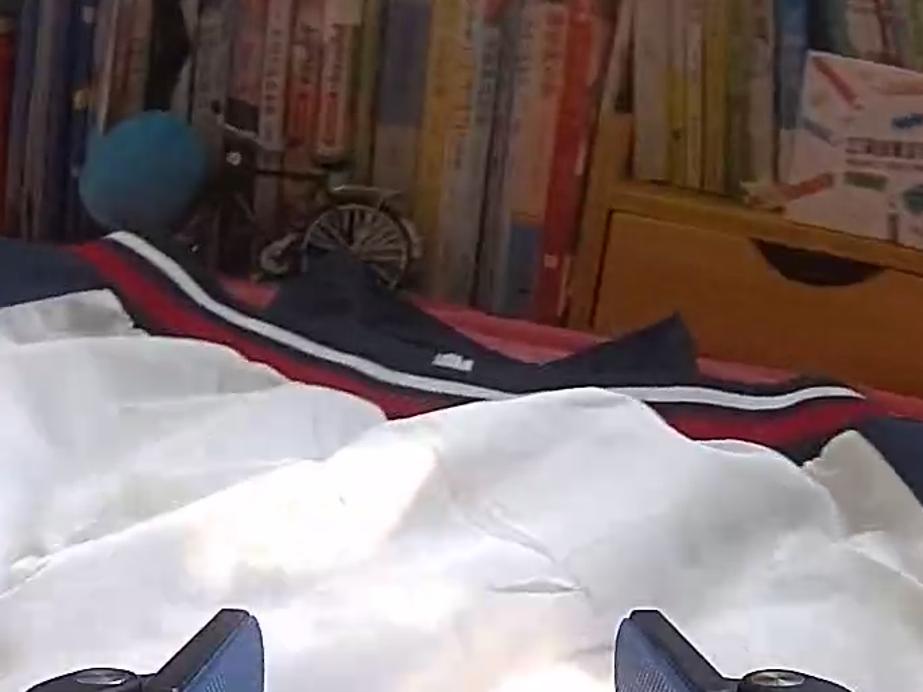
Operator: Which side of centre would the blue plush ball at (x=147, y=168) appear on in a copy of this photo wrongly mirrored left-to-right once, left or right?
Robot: right
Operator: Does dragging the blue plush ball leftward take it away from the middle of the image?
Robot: yes
